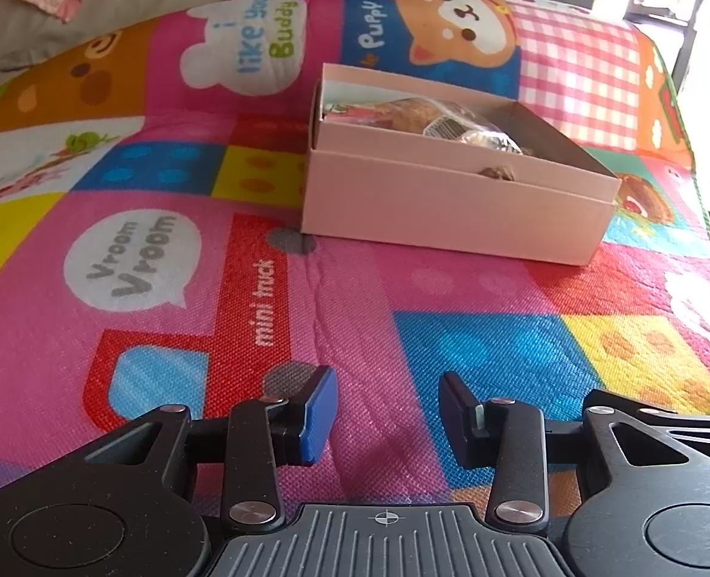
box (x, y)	(444, 200)
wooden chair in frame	0
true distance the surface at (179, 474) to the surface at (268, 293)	13.0 centimeters
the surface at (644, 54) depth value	45.8 centimeters
